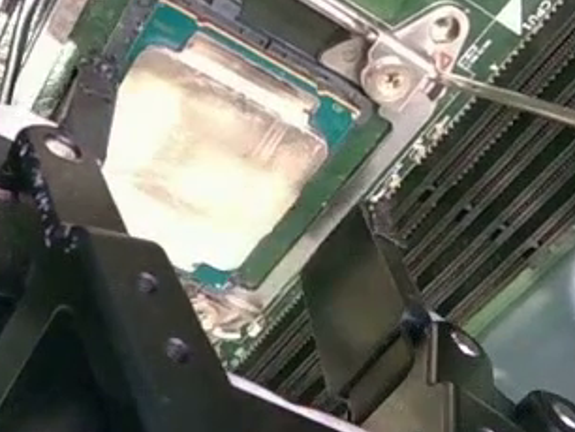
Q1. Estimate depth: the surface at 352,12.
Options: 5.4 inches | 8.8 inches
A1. 5.4 inches

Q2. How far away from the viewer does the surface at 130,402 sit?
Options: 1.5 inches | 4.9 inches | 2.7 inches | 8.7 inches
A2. 2.7 inches

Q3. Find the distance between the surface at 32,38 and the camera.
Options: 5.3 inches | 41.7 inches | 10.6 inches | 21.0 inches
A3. 5.3 inches

